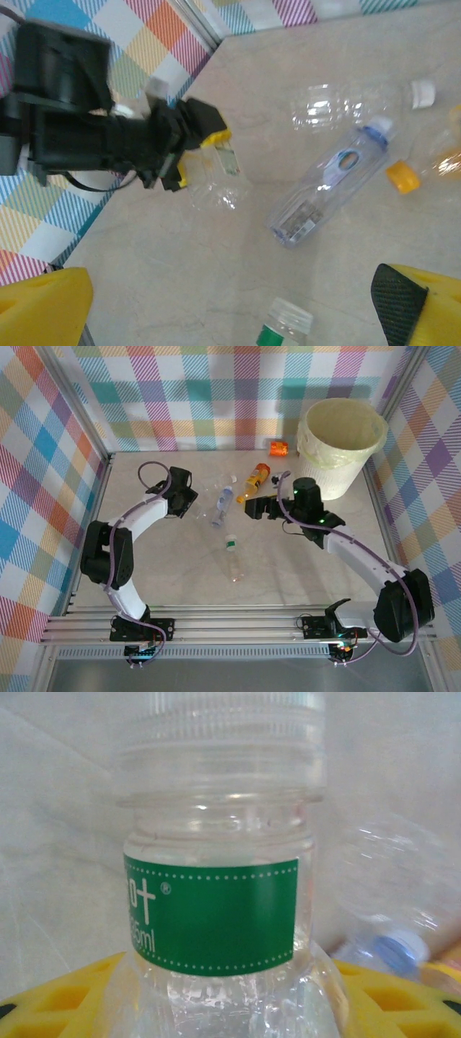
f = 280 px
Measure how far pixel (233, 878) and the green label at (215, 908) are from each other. 0.3 inches
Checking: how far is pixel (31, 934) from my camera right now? 5.3 inches
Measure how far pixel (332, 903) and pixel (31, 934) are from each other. 7.7 inches
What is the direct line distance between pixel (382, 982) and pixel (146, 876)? 2.6 inches
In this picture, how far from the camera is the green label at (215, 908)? 2.7 inches
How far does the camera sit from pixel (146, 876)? 2.9 inches
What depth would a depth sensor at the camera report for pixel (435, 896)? 11.3 inches
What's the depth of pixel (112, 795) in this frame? 5.6 inches
